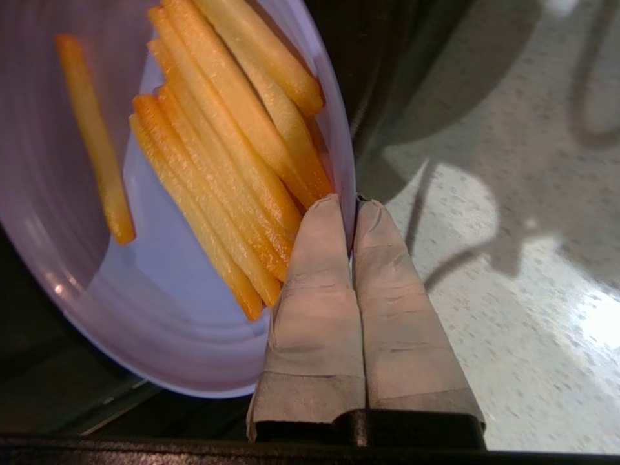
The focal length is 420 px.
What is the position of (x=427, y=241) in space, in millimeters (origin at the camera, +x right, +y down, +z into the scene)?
(67, 5, 241)

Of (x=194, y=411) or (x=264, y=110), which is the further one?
(x=194, y=411)

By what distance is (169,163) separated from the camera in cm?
16.6

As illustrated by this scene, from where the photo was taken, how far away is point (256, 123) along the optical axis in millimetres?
144

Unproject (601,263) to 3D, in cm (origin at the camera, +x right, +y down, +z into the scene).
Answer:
(13.0, 1.4, 18.6)

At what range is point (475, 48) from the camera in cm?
19.2

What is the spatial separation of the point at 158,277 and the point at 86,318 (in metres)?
0.042

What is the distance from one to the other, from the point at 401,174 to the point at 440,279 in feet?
0.213

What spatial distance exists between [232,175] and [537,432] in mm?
219

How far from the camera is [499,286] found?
0.722ft

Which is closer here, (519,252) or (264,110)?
(264,110)

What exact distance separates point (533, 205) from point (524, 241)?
1.9cm

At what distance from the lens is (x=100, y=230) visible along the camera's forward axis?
0.212 meters

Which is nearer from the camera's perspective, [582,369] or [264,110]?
[264,110]

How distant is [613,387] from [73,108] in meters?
0.285

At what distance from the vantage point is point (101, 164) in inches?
7.57

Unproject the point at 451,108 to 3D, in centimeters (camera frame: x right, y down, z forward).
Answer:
(7.0, -6.2, 20.8)

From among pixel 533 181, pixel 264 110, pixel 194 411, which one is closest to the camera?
pixel 264 110

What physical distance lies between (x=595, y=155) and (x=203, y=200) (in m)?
0.164

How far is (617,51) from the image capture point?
0.528ft

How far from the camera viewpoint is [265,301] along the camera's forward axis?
0.159 meters

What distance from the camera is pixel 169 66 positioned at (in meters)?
0.163

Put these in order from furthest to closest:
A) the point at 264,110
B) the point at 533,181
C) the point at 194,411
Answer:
the point at 194,411, the point at 533,181, the point at 264,110
